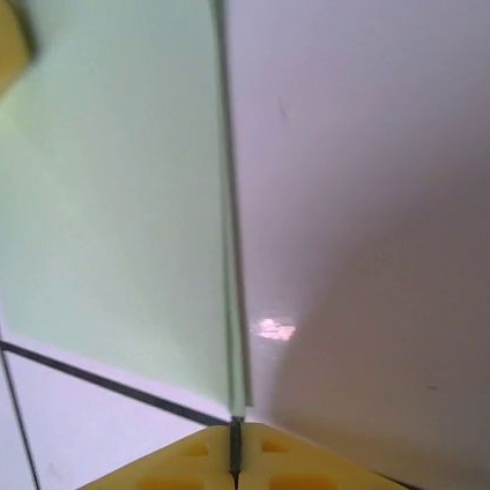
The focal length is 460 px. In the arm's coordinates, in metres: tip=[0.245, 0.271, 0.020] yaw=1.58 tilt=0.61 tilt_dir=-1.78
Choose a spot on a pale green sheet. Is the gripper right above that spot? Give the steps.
Pale green sheet: at (99, 173)
Going straight down, the gripper lands at: (265, 420)
Gap right in the image ≈ -0.044 m
Gap up in the image ≈ 0.052 m
Image right, in the arm's axes = (cos(yaw), sin(yaw)) = (cos(1.58), sin(1.58)) = (-0.009, 1.000)
Image up, in the arm's axes = (-sin(yaw), cos(yaw)) = (-1.000, -0.009)
Move = gap right × image right + gap up × image up = -0.044 × (-0.009, 1.000) + 0.052 × (-1.000, -0.009) = (-0.052, -0.044) m
Target = tip + move = (0.245, 0.271) + (-0.052, -0.044) = (0.193, 0.227) m
Distance to move = √((-0.052)² + (-0.044)²) = 0.068 m
Lined up (within 0.02 m)? 0.068 ≥ 0.02, so no
